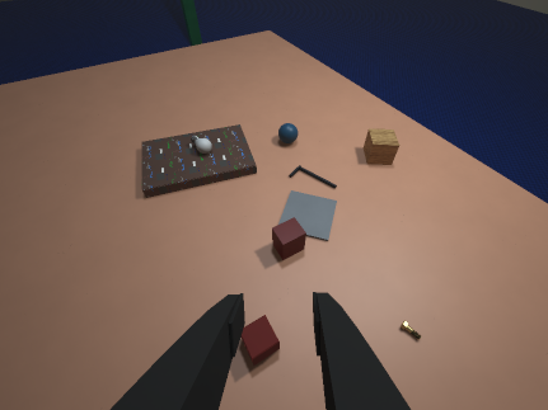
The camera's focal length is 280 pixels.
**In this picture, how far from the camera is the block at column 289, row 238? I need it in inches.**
14.5 in

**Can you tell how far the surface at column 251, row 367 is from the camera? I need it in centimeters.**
31.5 cm

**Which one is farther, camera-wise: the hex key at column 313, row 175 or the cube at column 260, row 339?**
the hex key

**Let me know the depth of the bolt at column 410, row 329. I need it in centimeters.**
32.5 cm

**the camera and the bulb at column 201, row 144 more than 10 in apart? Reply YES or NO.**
YES

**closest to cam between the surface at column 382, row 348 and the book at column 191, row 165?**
the surface at column 382, row 348

